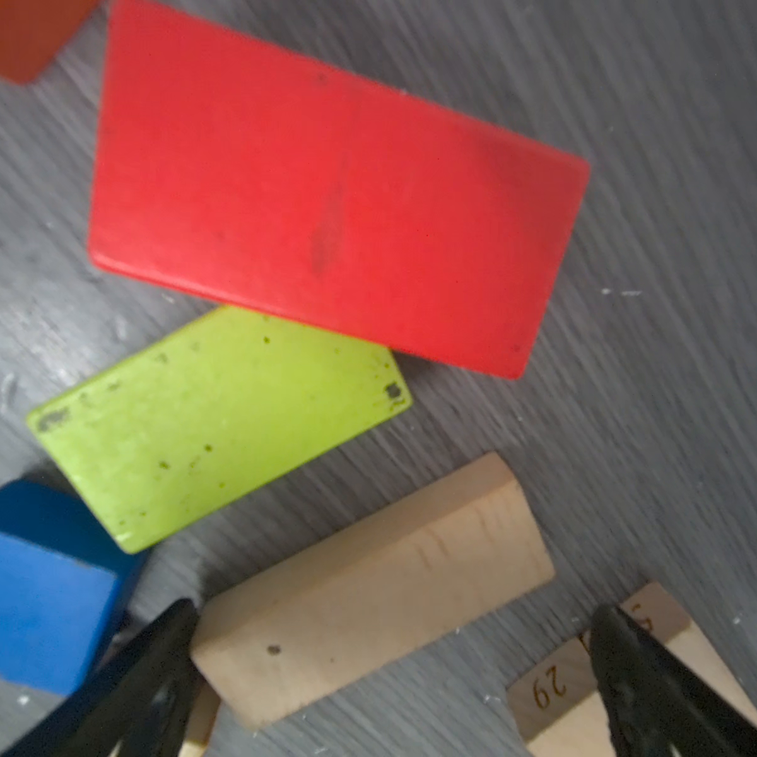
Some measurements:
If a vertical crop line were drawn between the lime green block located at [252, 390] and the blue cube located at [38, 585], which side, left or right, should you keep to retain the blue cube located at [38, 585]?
Left.
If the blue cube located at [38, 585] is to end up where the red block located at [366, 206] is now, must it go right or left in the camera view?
Right.
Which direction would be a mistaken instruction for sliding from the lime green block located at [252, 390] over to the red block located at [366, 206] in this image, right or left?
Left.
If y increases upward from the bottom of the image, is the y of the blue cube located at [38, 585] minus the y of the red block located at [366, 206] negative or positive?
Negative.
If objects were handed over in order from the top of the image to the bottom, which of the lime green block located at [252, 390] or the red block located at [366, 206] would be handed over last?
The lime green block.
